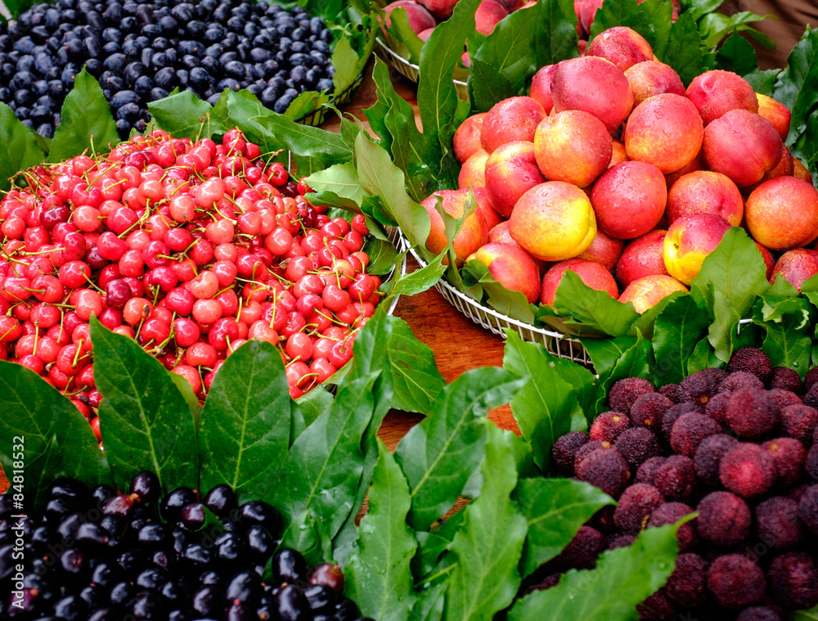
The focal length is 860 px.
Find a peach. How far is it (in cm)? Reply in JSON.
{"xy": [554, 221], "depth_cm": 60.6}
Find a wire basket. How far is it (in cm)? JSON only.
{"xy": [505, 321], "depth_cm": 62.8}
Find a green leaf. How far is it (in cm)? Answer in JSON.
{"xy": [141, 414], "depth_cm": 48.5}
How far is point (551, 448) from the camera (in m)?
0.503
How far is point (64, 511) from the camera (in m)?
0.464
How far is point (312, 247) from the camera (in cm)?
66.6
